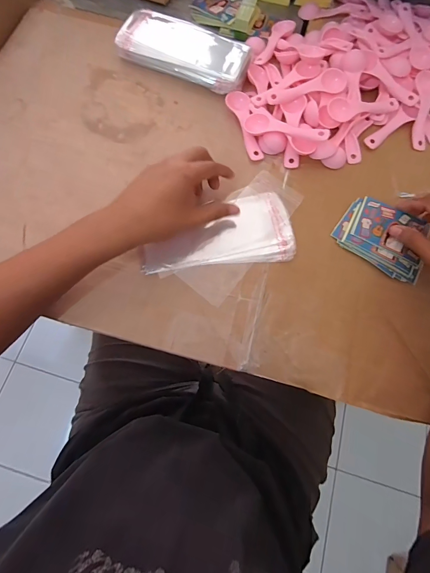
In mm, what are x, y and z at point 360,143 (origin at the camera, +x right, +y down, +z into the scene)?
(207, -204, 408)

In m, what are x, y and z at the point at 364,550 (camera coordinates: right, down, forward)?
(0.473, 0.804, 1.127)

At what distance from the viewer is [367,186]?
40.3 centimetres

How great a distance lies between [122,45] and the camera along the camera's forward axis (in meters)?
0.406

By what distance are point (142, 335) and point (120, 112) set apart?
310 millimetres

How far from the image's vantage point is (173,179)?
30.4 centimetres

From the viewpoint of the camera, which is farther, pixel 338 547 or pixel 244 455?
pixel 338 547

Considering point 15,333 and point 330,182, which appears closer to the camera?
point 15,333

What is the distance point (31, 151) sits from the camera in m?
0.398

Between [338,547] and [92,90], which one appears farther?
[338,547]

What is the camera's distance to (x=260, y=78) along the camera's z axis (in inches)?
16.34

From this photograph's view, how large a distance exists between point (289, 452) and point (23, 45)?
29.48 inches

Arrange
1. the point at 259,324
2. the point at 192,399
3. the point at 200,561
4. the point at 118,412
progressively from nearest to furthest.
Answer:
the point at 200,561 → the point at 259,324 → the point at 192,399 → the point at 118,412

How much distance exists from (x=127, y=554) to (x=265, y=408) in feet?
0.972

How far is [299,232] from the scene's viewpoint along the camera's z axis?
1.285ft

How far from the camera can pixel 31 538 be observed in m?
0.280

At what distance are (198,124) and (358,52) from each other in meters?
0.257

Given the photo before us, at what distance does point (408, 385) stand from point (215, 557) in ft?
0.864

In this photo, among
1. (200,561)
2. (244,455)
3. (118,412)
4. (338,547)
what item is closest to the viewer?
(200,561)

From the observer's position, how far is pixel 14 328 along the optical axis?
33.4 centimetres

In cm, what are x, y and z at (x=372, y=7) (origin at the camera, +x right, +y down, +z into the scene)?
(25.4, -44.8, 42.2)

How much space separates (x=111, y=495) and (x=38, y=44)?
1.974 feet

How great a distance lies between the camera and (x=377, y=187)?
1.325 ft
